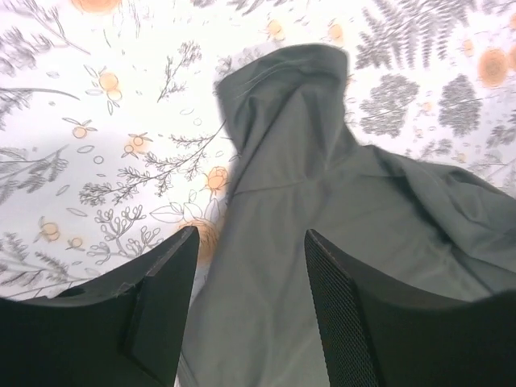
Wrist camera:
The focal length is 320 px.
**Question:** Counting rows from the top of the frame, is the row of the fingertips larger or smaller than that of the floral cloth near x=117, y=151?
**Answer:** larger

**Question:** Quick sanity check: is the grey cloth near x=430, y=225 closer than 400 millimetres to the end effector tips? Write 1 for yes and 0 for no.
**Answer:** 1

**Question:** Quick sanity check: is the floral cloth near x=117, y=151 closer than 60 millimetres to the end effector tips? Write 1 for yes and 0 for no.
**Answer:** 0

